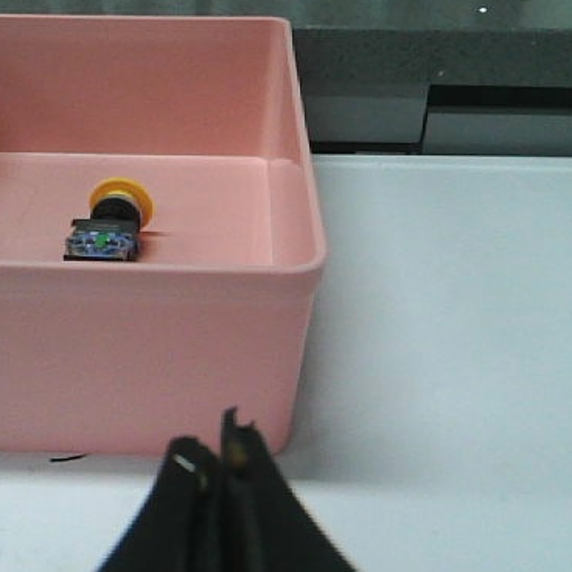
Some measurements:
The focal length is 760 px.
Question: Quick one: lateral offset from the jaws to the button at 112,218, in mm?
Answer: 57 mm left, approximately.

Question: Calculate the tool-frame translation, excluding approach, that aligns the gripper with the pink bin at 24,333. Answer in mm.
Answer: Move 70 mm left and 45 mm down.

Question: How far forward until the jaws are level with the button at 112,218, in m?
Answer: 0.322 m from the fingertips.

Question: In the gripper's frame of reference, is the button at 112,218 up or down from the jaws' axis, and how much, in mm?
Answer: It's 47 mm down.

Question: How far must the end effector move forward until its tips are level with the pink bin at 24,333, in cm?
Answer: The pink bin at 24,333 is 15.8 cm ahead.

